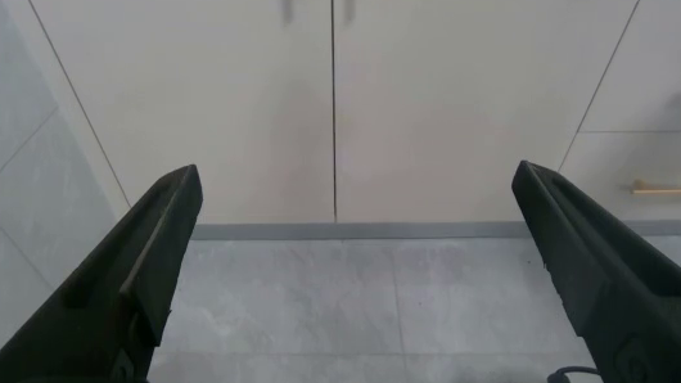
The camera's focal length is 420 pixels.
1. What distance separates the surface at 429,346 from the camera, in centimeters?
Somewhere near 82.2 centimeters.
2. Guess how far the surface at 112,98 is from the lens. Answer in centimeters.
Close to 66.5 centimeters.
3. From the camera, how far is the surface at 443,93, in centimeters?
It's about 68.4 centimeters away.
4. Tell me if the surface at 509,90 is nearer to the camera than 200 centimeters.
Yep
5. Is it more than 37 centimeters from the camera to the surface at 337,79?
Yep
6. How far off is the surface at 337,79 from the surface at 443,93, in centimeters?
The distance is about 17.5 centimeters.
